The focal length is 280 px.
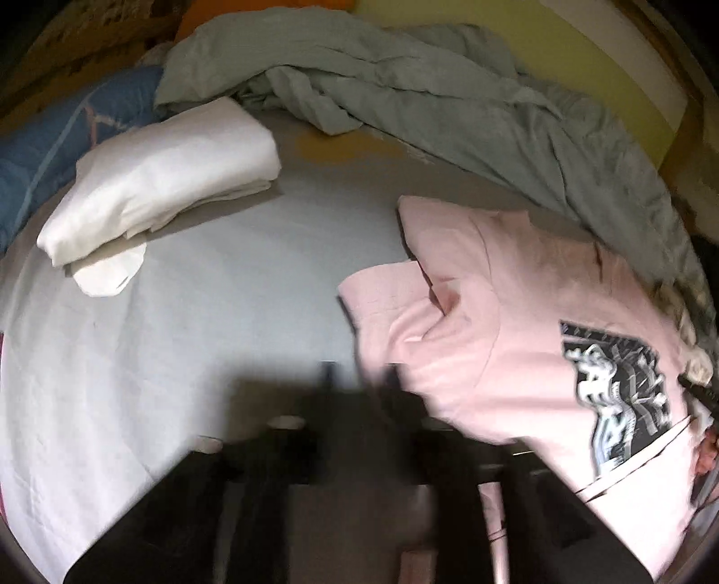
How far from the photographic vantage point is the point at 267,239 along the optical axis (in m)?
0.159

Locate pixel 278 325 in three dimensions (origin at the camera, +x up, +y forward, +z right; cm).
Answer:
(-1.2, 12.7, -3.8)

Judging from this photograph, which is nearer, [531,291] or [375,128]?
[531,291]

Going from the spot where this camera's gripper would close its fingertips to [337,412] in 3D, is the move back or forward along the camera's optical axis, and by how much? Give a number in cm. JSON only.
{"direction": "back", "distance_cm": 2.2}

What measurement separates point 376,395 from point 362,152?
261mm

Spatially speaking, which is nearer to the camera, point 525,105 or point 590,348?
point 590,348

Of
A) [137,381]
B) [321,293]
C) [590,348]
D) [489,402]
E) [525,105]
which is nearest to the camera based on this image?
[137,381]

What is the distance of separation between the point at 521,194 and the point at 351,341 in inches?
14.77

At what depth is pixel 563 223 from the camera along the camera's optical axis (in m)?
0.335

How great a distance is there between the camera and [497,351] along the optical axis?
137mm

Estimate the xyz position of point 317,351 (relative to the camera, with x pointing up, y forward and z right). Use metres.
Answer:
(-0.023, 0.123, -0.019)

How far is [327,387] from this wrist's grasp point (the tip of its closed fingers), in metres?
0.026

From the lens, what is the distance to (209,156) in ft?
0.439

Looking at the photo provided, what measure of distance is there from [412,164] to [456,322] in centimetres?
23.5

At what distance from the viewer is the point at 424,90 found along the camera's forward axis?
330mm

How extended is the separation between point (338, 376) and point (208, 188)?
13.1 cm

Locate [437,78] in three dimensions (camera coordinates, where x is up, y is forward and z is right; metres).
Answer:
(0.351, 0.321, 0.125)

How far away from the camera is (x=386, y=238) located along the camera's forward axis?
0.609 ft

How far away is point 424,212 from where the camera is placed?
190mm

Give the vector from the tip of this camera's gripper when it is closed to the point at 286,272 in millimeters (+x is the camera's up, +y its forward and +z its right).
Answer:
(50, 17, -38)

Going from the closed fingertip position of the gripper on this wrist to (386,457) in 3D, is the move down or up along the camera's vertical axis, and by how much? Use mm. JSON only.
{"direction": "down", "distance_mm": 30}

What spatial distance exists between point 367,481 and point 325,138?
1.064 ft

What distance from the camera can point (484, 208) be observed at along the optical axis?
0.273 meters

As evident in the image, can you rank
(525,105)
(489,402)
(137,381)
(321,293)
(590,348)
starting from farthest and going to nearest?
(525,105)
(590,348)
(321,293)
(489,402)
(137,381)

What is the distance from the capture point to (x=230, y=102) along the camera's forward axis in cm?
18.1

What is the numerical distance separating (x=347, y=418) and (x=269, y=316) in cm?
6.0

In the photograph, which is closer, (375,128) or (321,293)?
(321,293)
